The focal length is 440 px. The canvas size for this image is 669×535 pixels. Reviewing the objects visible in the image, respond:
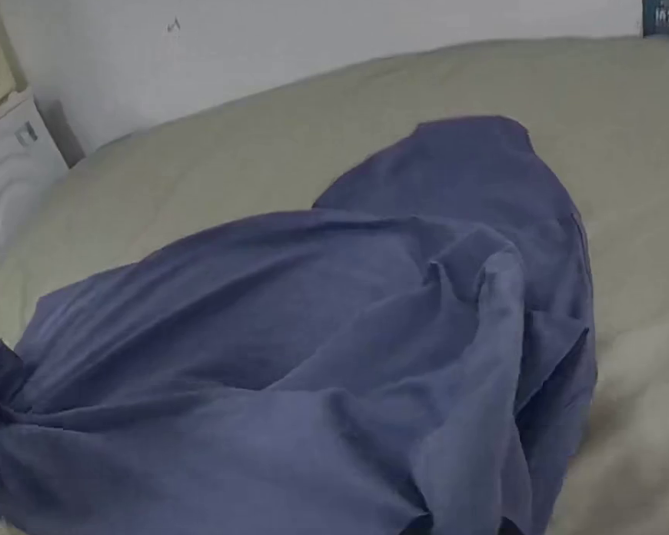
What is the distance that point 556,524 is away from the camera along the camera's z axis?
0.15m

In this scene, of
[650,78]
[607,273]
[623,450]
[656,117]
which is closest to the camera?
[623,450]

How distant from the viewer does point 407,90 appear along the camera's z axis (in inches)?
26.73

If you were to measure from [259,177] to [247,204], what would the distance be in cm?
6.7

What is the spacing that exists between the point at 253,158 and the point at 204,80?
2.501 feet

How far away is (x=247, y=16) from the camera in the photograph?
41.91 inches

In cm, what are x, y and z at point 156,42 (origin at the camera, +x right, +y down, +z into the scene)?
(-57.4, -67.2, 118.6)

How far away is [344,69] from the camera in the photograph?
0.99m

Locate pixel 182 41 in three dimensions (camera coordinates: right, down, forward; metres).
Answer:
(-0.478, -0.653, 1.162)

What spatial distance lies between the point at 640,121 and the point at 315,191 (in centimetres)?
36.2

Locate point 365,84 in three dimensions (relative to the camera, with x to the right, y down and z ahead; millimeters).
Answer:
(42, -346, 792)

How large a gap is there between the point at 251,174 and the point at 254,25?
2.405 ft

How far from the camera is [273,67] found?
3.727ft

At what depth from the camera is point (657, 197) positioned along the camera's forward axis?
27.9cm

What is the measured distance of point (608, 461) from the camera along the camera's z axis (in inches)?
6.31

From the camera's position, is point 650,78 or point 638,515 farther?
point 650,78

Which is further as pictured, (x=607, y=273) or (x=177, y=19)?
(x=177, y=19)

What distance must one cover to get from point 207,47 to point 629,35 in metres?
1.09

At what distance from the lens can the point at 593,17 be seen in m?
0.79

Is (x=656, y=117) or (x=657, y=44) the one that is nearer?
(x=656, y=117)

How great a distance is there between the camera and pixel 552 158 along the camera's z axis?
37.0 centimetres

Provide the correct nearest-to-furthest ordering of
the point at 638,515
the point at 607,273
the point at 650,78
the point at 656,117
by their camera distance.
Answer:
the point at 638,515
the point at 607,273
the point at 656,117
the point at 650,78

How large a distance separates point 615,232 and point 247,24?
111.8 centimetres
